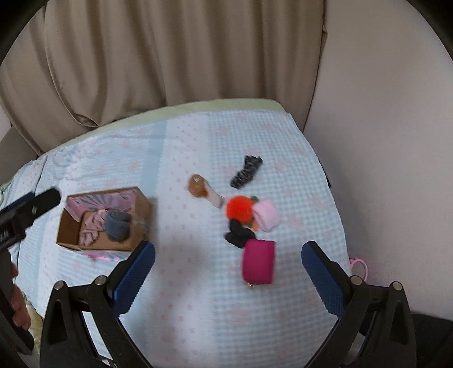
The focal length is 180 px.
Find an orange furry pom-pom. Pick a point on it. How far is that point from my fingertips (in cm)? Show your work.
Where the fingertips would meet: pixel (228, 241), depth ≈ 12.9 cm
Orange furry pom-pom: pixel (238, 206), depth ≈ 42.0 cm
Forward = object depth - fingertip depth = 42.0 - 12.9 = 29.1 cm
Right of the fingertips ≈ 2.5 cm
Down from the fingertips ≈ -0.6 cm
Total distance = √(forward² + right² + down²) = √(29.1² + 2.5² + (-0.6)²) = 29.2 cm
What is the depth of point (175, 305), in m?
0.341
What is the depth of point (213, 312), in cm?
33.0
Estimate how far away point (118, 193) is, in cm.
41.7
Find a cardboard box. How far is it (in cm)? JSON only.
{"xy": [140, 211], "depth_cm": 41.0}
